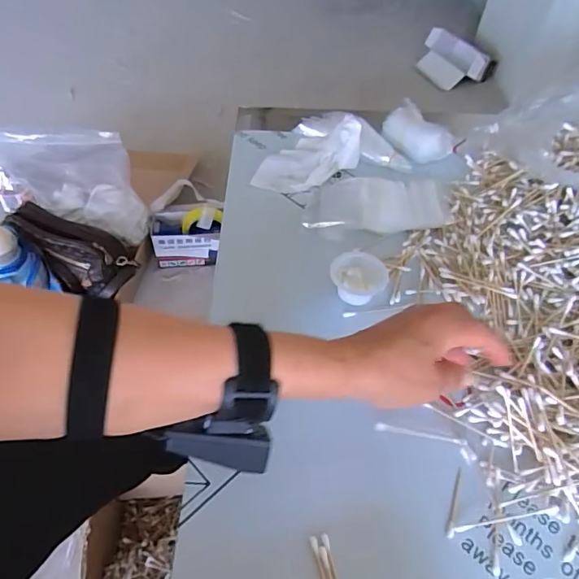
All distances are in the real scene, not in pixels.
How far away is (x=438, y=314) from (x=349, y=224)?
206 millimetres

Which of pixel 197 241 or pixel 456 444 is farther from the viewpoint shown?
pixel 197 241

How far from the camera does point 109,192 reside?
3.363 feet

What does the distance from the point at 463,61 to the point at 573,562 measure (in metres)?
1.622

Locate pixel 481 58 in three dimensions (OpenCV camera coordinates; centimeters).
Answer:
(61.3, -74.1, 155.9)

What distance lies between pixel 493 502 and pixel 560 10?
61.18 inches

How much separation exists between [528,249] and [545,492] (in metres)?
0.242

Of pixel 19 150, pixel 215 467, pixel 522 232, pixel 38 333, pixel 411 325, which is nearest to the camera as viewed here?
pixel 38 333

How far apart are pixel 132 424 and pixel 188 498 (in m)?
0.109

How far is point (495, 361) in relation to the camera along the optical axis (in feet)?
1.162

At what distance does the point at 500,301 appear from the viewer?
1.562 feet

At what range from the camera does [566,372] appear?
394 mm

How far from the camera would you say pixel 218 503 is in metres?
0.360

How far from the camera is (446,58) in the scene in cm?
165.6

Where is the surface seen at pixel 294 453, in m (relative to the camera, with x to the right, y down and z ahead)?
(0.004, 0.129, 0.383)

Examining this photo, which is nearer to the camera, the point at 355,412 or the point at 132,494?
the point at 355,412

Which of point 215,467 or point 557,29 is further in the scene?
point 557,29

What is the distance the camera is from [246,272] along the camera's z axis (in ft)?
2.082

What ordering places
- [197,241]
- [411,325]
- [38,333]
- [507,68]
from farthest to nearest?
[507,68], [197,241], [411,325], [38,333]

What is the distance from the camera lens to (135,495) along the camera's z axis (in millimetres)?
742

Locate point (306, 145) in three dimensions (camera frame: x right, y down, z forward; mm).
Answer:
(22, -179, 608)

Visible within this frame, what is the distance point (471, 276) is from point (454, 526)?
0.244 m

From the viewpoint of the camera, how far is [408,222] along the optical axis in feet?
1.748
